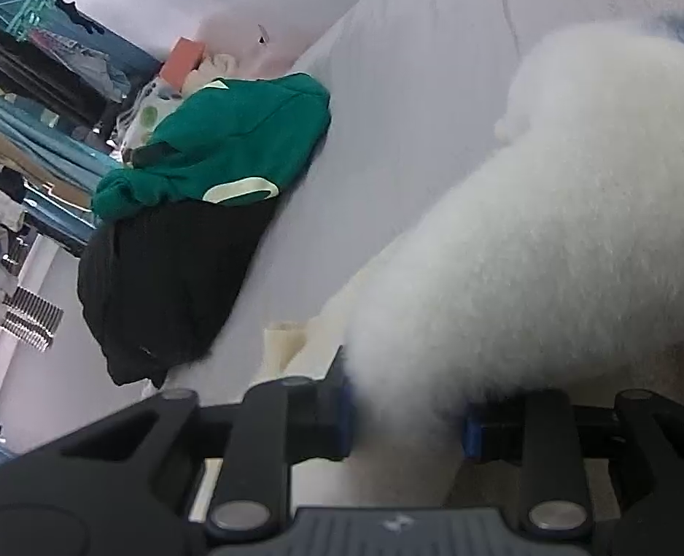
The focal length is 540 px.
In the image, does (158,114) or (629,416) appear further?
(158,114)

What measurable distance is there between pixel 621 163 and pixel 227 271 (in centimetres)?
67.9

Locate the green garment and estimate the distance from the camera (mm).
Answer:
[226, 144], 733 mm

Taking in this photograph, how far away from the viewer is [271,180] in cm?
72.6

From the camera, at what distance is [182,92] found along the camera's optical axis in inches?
75.87

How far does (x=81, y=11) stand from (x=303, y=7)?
111.8 cm

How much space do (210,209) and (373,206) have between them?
0.944 ft

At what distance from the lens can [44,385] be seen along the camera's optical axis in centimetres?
202.4

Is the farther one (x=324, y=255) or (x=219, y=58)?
(x=219, y=58)

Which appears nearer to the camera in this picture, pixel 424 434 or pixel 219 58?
pixel 424 434

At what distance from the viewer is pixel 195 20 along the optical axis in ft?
6.725

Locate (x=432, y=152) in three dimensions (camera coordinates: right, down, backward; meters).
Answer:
(0.079, -0.112, -0.464)

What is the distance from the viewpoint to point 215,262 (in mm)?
718

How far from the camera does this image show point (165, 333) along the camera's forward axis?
720 millimetres

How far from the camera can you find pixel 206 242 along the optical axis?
71.2 cm

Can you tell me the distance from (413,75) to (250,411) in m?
0.556

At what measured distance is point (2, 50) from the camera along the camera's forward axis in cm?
155.4

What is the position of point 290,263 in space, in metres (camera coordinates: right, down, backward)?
(-0.061, -0.017, -0.634)
